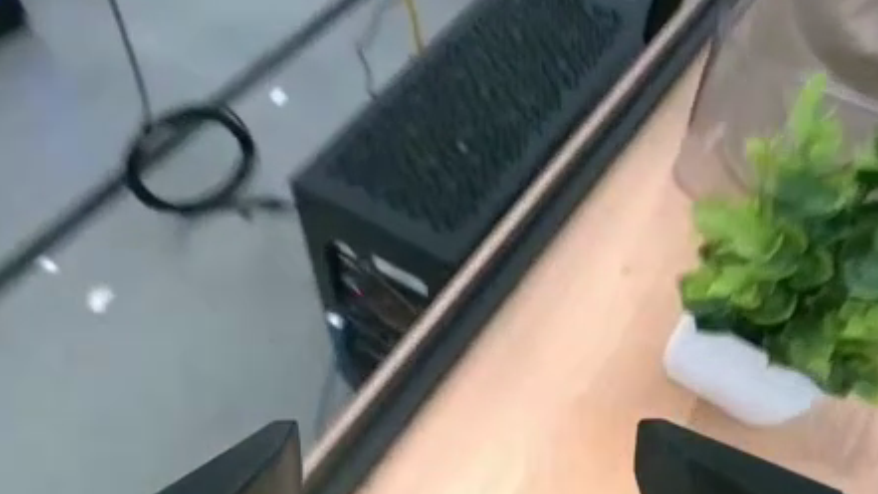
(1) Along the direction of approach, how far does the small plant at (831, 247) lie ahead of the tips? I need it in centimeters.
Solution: 11.9
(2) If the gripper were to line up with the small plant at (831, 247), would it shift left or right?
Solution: right
